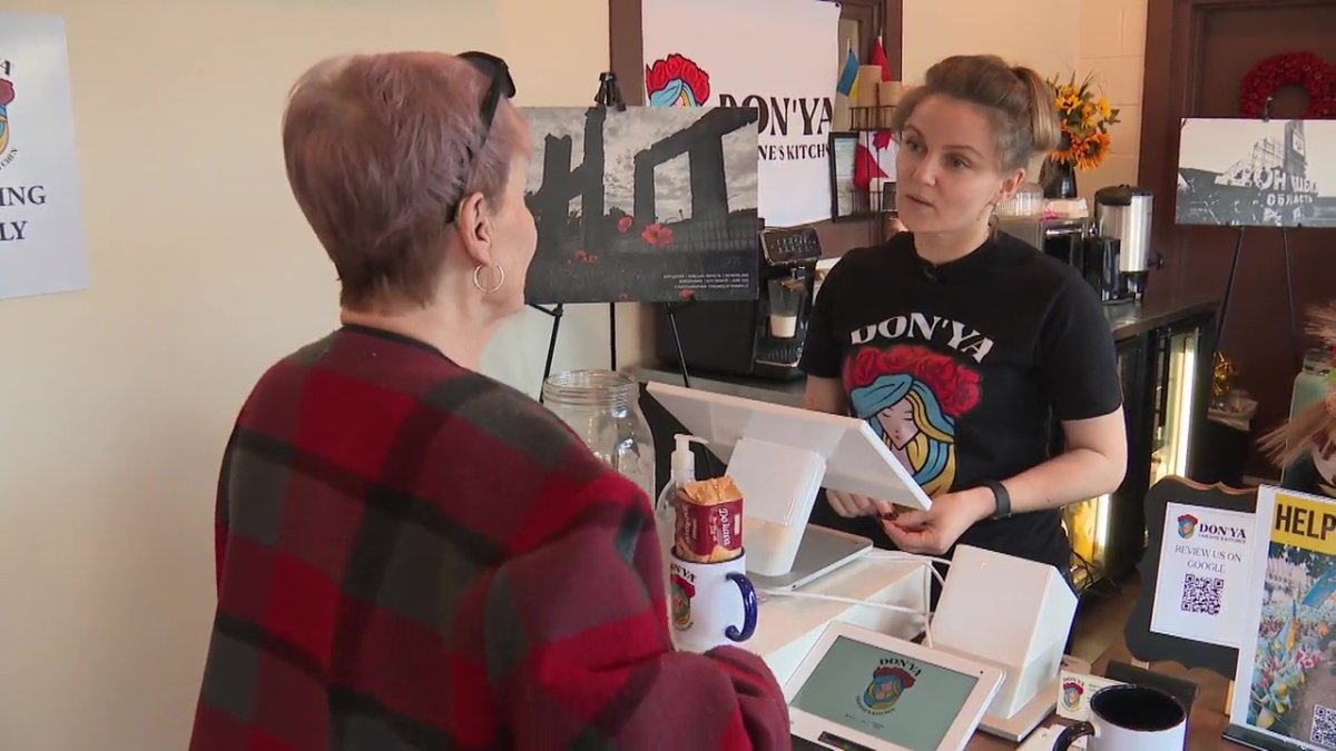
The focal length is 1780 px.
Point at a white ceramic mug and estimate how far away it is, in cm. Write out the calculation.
Pixel: (1129, 722)
Edge pixels: (1062, 731), (1187, 717)
Span in the image = sqrt((1187 - 1062)**2 + (731 - 717)**2) = 126 px
Physical span ~ 11.8 cm
Depth = focal length * physical span / span in the image = 1780 * 11.8 / 126 = 166.7 cm
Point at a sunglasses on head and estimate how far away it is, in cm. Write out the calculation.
Pixel: (487, 108)
Edge pixels: (453, 220), (495, 57)
Span in the image = sqrt((495 - 453)**2 + (220 - 57)**2) = 168 px
Physical span ~ 14.9 cm
Depth = focal length * physical span / span in the image = 1780 * 14.9 / 168 = 157.9 cm
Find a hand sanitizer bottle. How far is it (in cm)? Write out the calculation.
Pixel: (669, 492)
Edge pixels: (666, 590), (687, 434)
Span in the image = sqrt((687 - 666)**2 + (590 - 434)**2) = 157 px
Physical span ~ 17.3 cm
Depth = focal length * physical span / span in the image = 1780 * 17.3 / 157 = 196.1 cm
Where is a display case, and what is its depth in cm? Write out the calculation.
Pixel: (1149, 441)
Edge pixels: (1084, 591), (1200, 313)
Span in the image = sqrt((1200 - 1084)**2 + (591 - 313)**2) = 301 px
Physical span ~ 63.1 cm
Depth = focal length * physical span / span in the image = 1780 * 63.1 / 301 = 373.1 cm
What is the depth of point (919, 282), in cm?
229.2
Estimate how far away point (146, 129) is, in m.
2.251
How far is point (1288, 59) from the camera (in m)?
4.064
